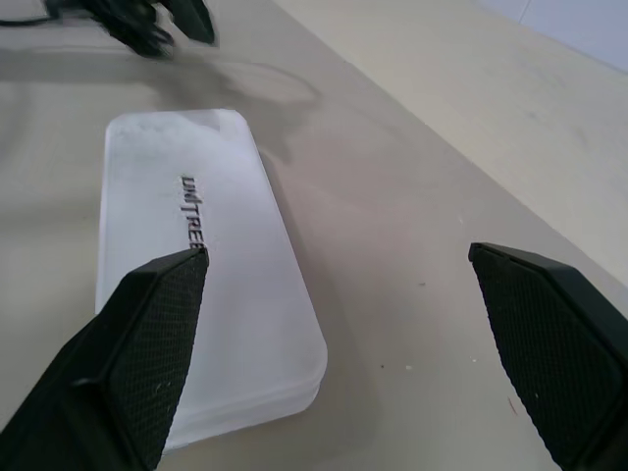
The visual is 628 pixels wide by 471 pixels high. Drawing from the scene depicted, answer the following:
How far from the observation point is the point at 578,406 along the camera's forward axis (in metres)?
0.063

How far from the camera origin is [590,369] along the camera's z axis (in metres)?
0.061

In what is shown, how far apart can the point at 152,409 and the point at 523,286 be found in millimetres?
75

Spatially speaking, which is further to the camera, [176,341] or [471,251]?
[471,251]

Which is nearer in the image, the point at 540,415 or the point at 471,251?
the point at 540,415

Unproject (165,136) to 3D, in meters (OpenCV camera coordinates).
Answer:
(-0.088, -0.060, 0.234)

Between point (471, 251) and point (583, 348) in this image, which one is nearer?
point (583, 348)

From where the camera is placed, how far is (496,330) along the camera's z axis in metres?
0.090

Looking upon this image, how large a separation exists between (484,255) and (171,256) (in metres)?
0.077

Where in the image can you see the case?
(235, 304)

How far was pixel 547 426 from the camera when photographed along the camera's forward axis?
0.071 meters

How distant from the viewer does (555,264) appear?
0.252 feet

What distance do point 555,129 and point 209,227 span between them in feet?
1.313

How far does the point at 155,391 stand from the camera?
0.223 ft

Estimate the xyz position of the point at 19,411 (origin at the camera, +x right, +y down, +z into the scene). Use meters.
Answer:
(-0.041, 0.025, 0.053)

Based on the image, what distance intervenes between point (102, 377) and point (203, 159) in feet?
0.608

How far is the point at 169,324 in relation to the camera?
0.074 m

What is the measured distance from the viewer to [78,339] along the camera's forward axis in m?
0.060
